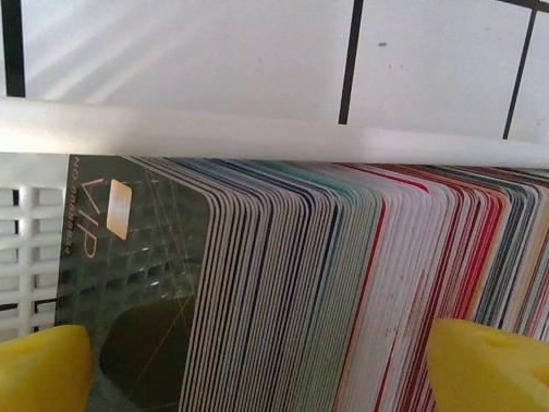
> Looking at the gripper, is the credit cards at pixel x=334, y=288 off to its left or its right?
right
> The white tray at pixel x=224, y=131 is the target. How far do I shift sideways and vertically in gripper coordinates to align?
0.006 m to the left, 0.044 m up
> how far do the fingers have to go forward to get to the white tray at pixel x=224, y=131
0.011 m
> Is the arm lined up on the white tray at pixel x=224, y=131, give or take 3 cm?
no
